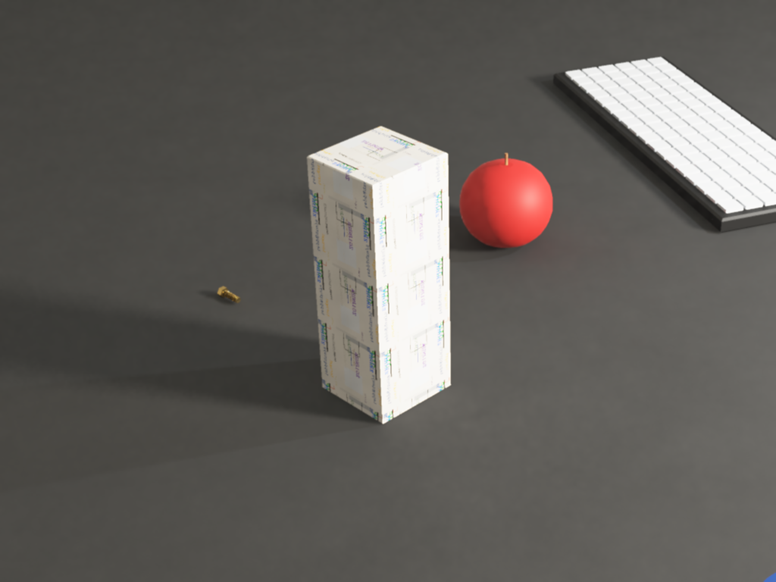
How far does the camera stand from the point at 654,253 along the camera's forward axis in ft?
3.899

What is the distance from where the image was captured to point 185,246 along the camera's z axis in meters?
1.226

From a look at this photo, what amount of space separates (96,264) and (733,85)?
27.72 inches

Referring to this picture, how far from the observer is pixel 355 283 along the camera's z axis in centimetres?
95.2

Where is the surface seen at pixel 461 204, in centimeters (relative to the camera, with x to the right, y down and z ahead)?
(6.1, -7.3, 119.0)

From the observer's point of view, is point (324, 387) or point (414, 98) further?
point (414, 98)

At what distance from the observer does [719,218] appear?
1.211 metres

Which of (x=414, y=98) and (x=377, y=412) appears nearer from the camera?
(x=377, y=412)

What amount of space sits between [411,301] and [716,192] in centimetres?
40.1

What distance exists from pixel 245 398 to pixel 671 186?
0.477 meters

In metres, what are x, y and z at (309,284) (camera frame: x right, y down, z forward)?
(-0.064, -0.005, 1.163)

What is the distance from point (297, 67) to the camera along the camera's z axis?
1.576 m

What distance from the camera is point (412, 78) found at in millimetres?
1538

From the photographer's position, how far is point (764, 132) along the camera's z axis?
1.356 meters

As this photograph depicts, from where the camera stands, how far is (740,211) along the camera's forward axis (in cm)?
121.8

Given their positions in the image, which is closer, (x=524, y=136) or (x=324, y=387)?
(x=324, y=387)

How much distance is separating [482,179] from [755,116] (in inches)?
15.51
